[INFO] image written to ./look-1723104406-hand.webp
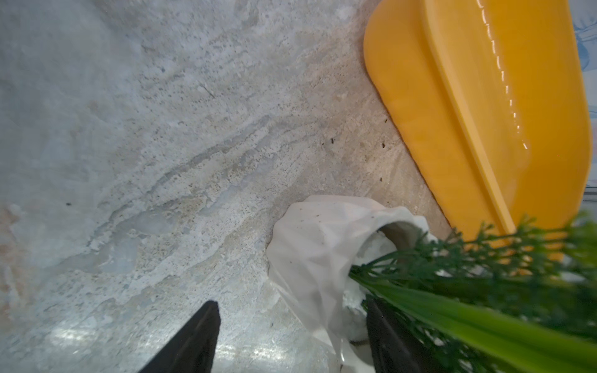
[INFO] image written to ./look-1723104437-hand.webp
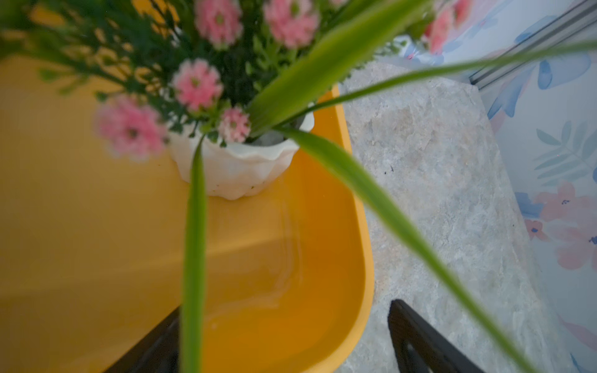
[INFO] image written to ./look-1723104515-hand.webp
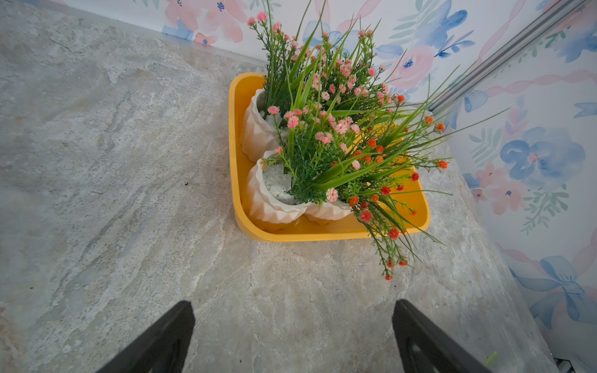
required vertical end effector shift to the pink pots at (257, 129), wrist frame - 0.028 meters up
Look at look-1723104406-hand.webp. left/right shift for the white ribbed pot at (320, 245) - 0.013 meters right
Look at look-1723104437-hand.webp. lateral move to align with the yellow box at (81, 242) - 0.136 meters left
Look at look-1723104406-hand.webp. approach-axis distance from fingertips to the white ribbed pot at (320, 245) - 0.020 meters
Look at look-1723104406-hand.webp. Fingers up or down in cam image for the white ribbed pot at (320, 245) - Up
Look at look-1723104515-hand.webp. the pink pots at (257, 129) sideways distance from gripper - 0.050 meters left
